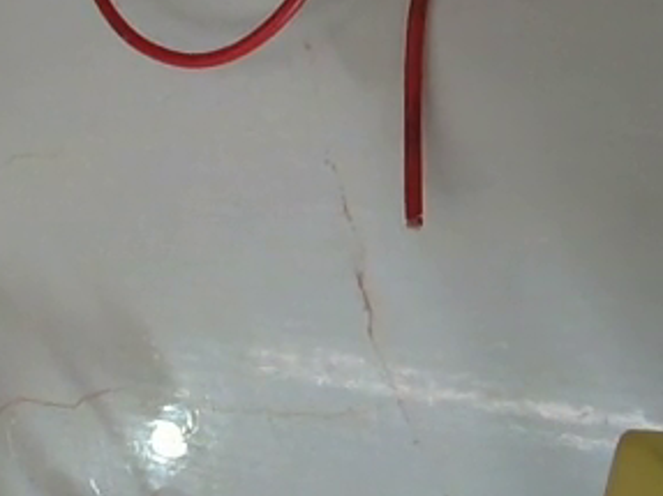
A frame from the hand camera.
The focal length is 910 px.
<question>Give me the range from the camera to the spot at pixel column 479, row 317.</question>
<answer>Estimated at 17.8cm.</answer>
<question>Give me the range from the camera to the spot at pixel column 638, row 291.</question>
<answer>Estimated at 16.4cm.</answer>
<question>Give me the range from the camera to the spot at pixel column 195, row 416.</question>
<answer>Estimated at 21.8cm.</answer>
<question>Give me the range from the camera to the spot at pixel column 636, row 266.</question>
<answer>Estimated at 16.3cm.</answer>
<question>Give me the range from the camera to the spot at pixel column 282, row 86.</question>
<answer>Estimated at 18.7cm.</answer>
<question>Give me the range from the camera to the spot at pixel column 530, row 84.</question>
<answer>Estimated at 16.4cm.</answer>
